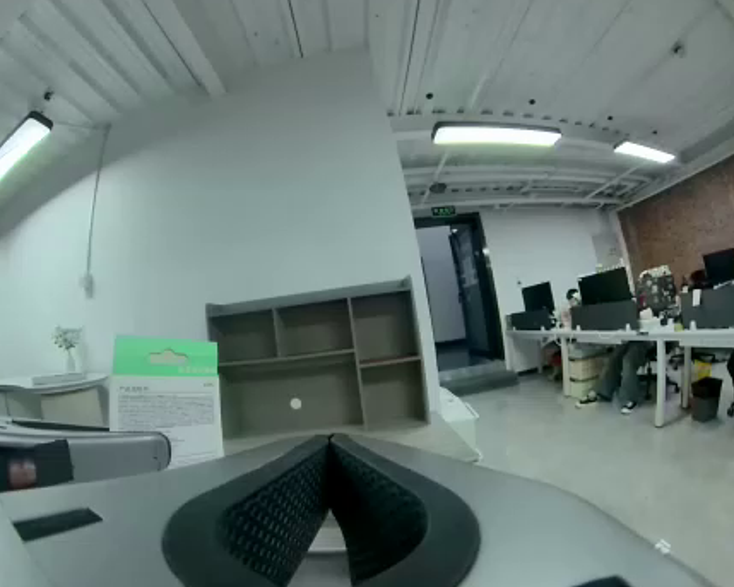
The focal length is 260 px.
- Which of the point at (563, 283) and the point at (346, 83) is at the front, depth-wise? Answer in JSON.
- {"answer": "point at (346, 83)"}
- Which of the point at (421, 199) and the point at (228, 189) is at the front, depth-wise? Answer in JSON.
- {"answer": "point at (228, 189)"}
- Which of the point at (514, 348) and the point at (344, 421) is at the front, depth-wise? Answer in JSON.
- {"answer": "point at (344, 421)"}
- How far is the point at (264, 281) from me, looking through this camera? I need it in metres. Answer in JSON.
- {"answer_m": 1.11}
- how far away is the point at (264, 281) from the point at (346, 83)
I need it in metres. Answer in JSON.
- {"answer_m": 1.21}
